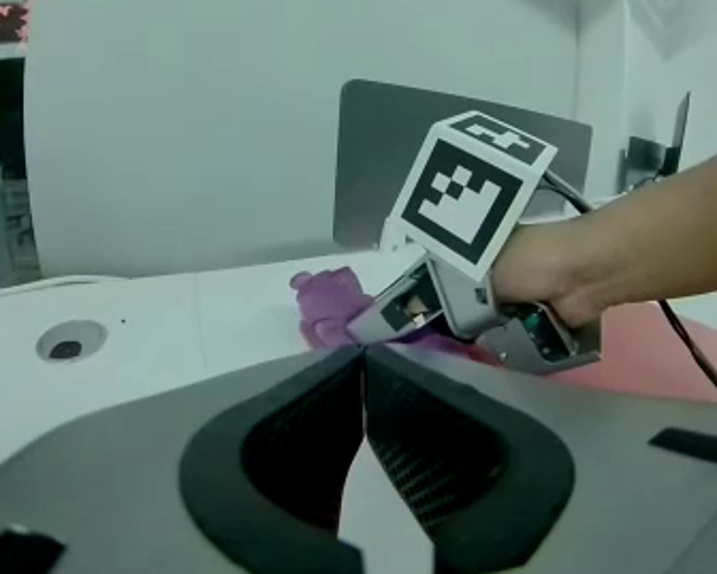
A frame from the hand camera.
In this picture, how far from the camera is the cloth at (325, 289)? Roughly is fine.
~28 cm
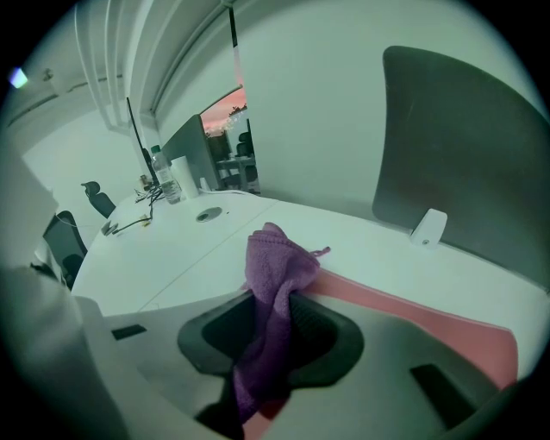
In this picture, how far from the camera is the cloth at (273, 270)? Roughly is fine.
~10 cm
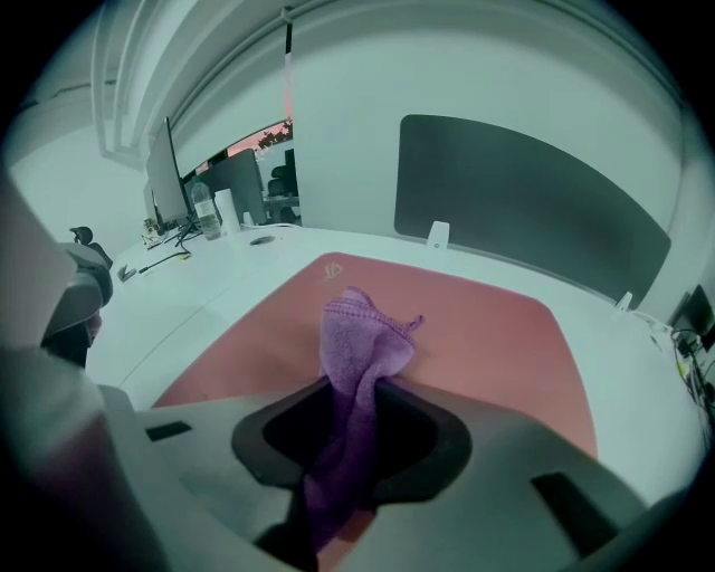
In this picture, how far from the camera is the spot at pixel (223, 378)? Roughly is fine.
~12 cm
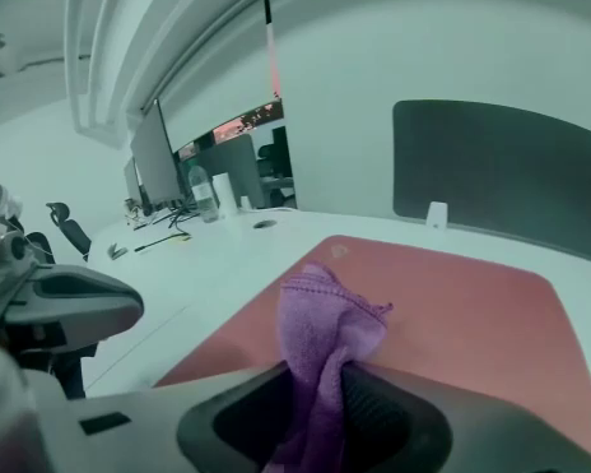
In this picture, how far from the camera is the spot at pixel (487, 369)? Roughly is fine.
~9 cm
